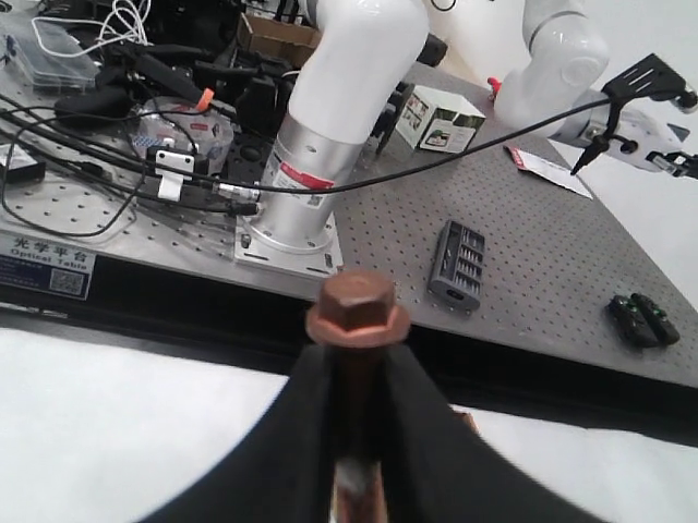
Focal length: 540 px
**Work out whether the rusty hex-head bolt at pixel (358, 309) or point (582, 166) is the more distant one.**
Point (582, 166).

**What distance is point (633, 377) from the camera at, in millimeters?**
750 millimeters.

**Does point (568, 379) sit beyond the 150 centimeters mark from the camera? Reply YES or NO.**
NO.

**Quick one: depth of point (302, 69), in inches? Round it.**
21 inches.

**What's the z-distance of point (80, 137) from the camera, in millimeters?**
622 millimeters.

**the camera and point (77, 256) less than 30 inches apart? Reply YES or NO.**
YES.

